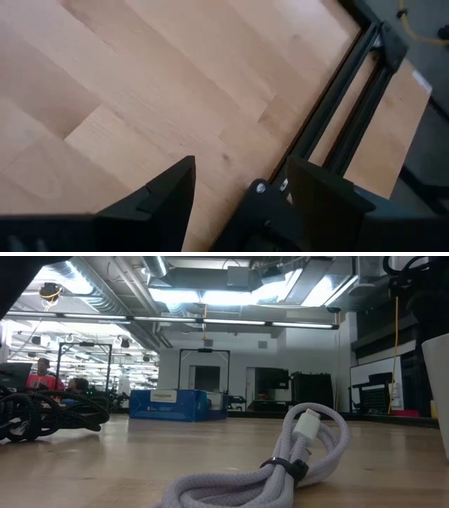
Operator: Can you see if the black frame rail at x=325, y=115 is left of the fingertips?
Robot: no
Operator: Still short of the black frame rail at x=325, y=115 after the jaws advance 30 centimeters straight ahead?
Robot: no
